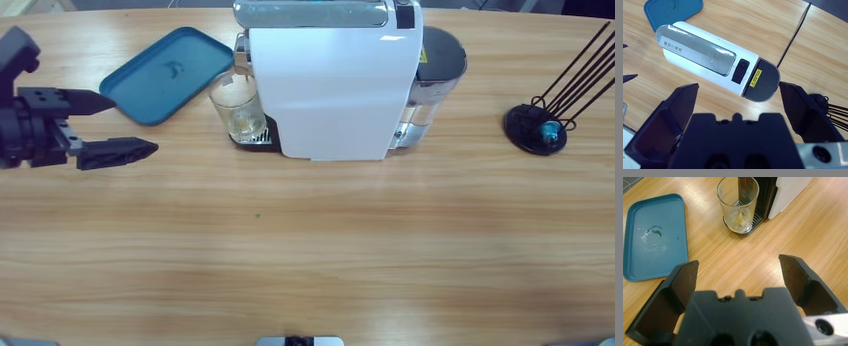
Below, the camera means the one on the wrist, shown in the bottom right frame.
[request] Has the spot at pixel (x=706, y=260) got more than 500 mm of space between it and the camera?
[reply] No
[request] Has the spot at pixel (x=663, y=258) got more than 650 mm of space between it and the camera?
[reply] No
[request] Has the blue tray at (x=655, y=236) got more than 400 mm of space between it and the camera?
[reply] No
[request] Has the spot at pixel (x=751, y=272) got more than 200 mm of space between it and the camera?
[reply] Yes
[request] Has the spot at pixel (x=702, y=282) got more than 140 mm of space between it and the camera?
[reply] Yes
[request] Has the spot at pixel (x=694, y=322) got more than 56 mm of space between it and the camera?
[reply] No
